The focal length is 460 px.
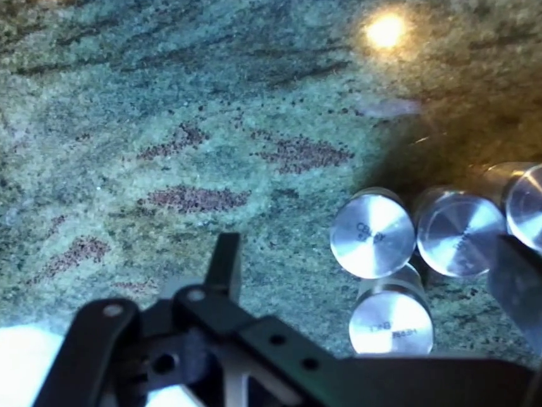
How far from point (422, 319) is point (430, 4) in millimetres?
211

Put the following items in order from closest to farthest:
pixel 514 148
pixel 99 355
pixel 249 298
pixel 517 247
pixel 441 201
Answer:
pixel 99 355, pixel 517 247, pixel 441 201, pixel 514 148, pixel 249 298

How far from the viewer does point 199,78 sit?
1.183ft

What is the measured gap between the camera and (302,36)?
1.110ft

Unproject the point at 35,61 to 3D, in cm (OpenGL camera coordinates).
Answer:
(-19.9, 12.0, -39.4)

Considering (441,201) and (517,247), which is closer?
(517,247)

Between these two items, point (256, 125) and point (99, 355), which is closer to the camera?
point (99, 355)

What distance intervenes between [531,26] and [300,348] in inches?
11.94

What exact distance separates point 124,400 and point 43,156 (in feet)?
1.131

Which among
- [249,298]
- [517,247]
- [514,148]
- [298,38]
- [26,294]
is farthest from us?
[26,294]

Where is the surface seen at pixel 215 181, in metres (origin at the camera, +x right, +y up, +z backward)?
(-0.044, 0.017, -0.366)

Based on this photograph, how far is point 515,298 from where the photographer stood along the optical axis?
0.141m

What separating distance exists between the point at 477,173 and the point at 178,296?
0.872 ft

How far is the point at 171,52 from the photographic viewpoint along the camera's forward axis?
0.364 m

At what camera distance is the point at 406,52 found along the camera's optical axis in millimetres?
322

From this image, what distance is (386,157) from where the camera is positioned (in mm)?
332

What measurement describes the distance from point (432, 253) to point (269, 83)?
0.586 ft

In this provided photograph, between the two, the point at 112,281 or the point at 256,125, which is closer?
the point at 256,125

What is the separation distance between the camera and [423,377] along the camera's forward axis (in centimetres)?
9.0

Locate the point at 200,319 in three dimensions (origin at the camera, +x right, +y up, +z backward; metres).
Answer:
(-0.016, -0.027, -0.106)

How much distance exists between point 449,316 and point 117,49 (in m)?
0.328

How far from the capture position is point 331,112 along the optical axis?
1.113 feet

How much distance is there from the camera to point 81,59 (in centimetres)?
38.4
